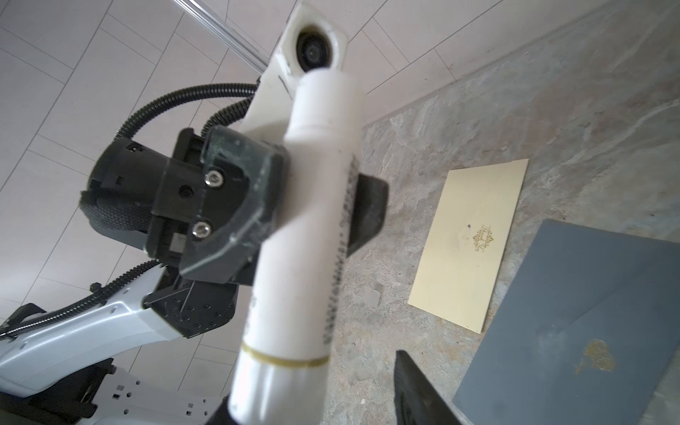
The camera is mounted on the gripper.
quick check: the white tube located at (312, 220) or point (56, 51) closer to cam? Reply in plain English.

Of the white tube located at (312, 220) and point (56, 51), the lower depth value goes to the white tube located at (312, 220).

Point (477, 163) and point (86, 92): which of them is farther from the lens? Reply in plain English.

Measured from the camera, the farther of point (477, 163) and point (86, 92) is point (86, 92).

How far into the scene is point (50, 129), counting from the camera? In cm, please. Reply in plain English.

From the lens, point (50, 129) is about 54.1 cm away.

